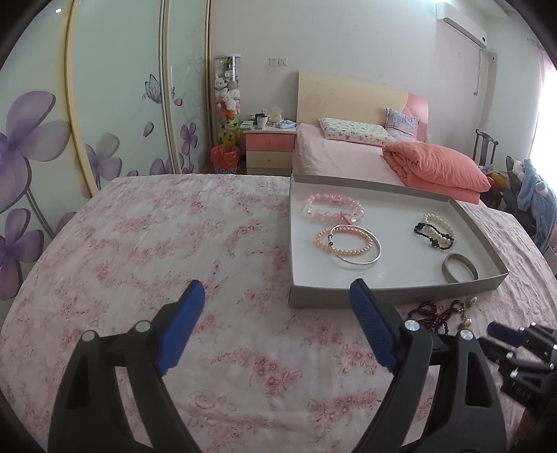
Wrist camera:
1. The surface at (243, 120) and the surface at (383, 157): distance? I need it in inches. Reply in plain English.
Estimated: 55.3 inches.
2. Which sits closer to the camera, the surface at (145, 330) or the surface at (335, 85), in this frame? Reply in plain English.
It looks like the surface at (145, 330) is nearer.
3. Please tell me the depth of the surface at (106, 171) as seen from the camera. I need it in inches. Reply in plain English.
Looks like 28.0 inches.
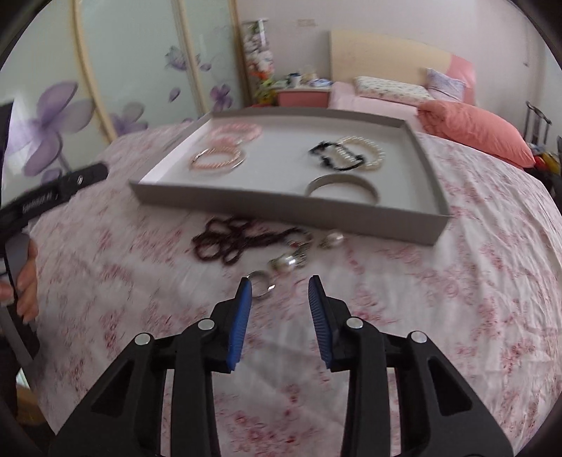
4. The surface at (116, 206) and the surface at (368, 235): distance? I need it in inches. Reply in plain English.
Estimated: 12.2 inches.
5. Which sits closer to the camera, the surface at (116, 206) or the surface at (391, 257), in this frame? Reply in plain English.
It looks like the surface at (391, 257) is nearer.
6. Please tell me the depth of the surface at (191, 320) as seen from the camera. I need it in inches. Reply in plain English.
Looks like 5.2 inches.
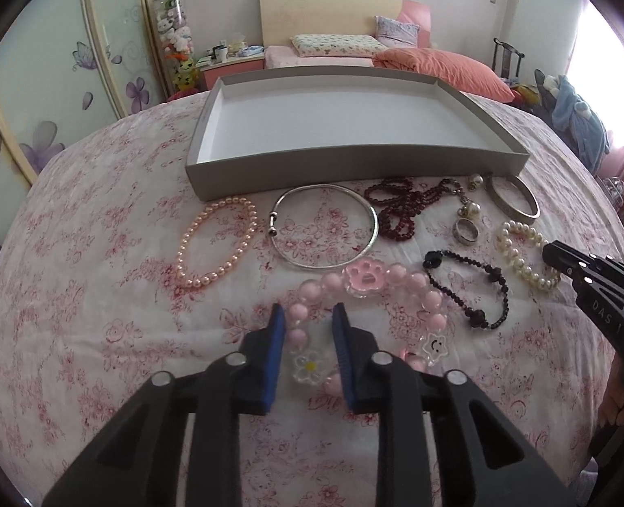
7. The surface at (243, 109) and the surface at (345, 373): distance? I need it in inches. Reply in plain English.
Estimated: 11.2 inches.
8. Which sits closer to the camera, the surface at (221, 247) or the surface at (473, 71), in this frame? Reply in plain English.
It looks like the surface at (221, 247) is nearer.
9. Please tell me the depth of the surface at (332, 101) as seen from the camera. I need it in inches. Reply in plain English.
Looks like 10.2 inches.
